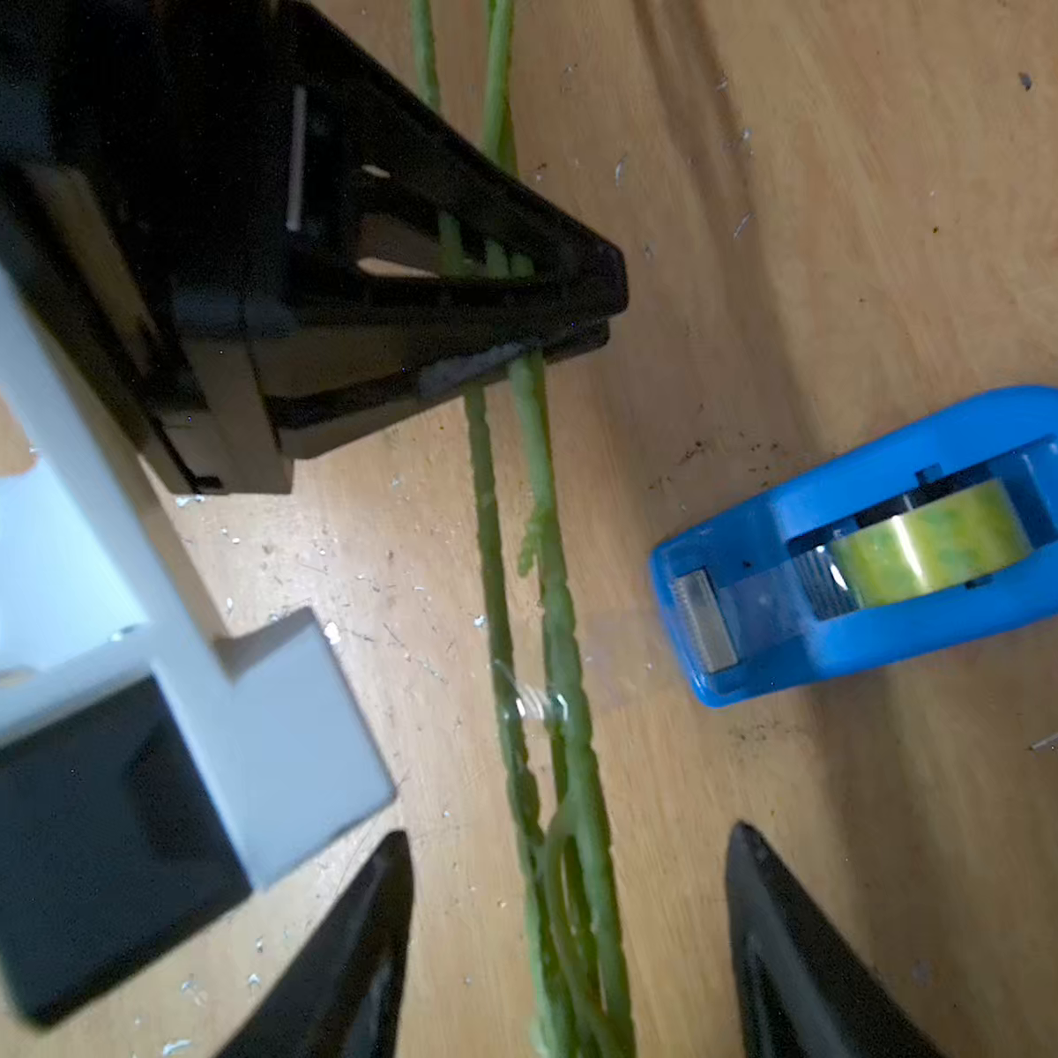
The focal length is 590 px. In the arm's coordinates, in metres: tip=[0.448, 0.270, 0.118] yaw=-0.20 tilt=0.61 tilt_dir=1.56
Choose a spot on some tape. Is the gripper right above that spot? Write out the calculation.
Tape: pixel (926, 545)
Where the gripper would land: (570, 824)
Error right in the image ~ 0.080 m
Error up in the image ~ 0.053 m
Image right, in the arm's axes = (cos(yaw), sin(yaw)) = (cos(-0.20), sin(-0.20)) = (0.980, -0.199)
Image up, in the arm's axes = (-sin(yaw), cos(yaw)) = (0.199, 0.980)
Move = error right * image right + error up * image up = 0.080 * (0.980, -0.199) + 0.053 * (0.199, 0.980) = (0.089, 0.036) m
Target = tip + move = (0.448, 0.270) + (0.089, 0.036) = (0.537, 0.306) m
Distance to move = sqrt(0.089**2 + 0.036**2) = 0.096 m
Lined up (within 0.02 m)? 0.096 >= 0.02, so no
